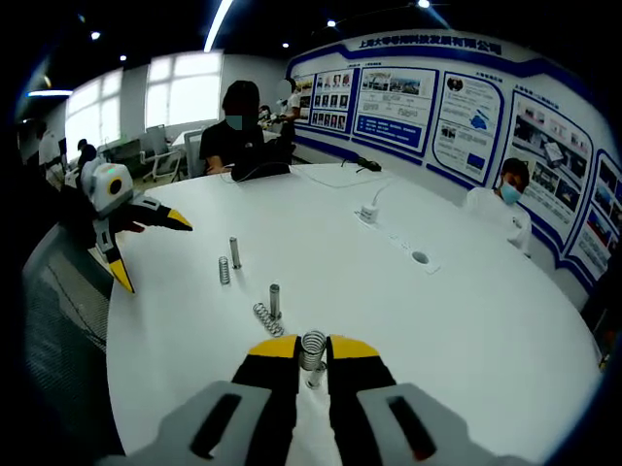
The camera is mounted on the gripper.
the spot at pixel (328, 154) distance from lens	3.24 meters
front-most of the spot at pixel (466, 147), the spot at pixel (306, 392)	the spot at pixel (306, 392)
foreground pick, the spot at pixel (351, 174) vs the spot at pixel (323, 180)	the spot at pixel (323, 180)
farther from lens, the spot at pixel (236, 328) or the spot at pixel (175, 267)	the spot at pixel (175, 267)
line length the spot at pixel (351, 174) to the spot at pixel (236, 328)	0.80 meters
